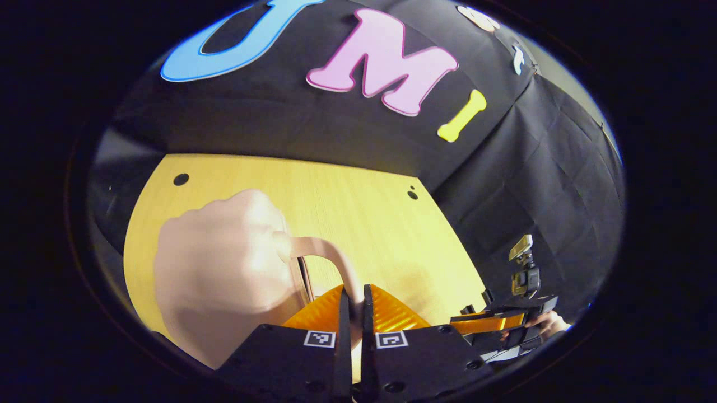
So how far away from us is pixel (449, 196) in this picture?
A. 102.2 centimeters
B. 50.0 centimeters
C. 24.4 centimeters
A. 102.2 centimeters
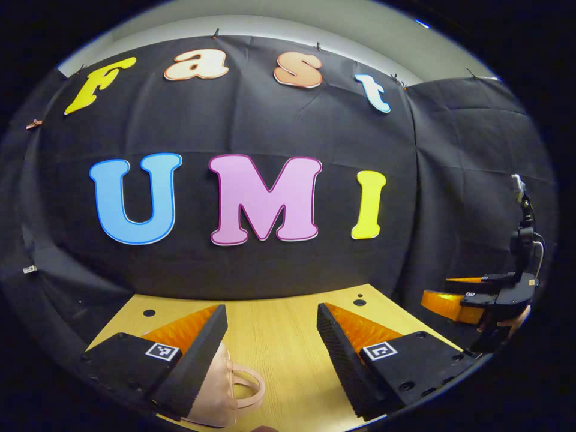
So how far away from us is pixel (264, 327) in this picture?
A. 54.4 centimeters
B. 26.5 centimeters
A. 54.4 centimeters
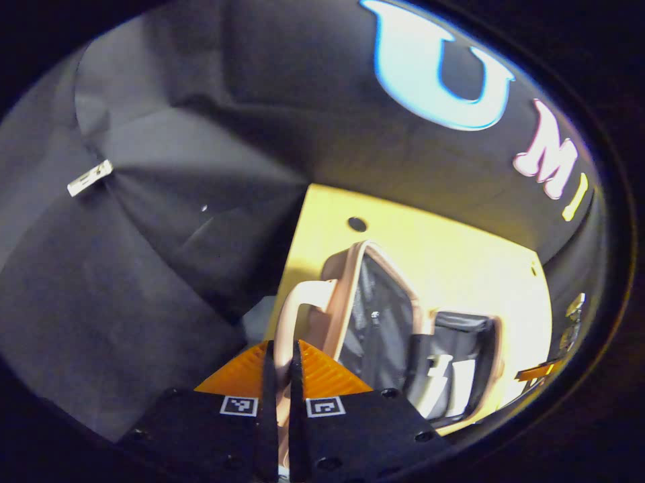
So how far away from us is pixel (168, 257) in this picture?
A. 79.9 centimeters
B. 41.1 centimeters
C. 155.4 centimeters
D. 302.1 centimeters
B. 41.1 centimeters
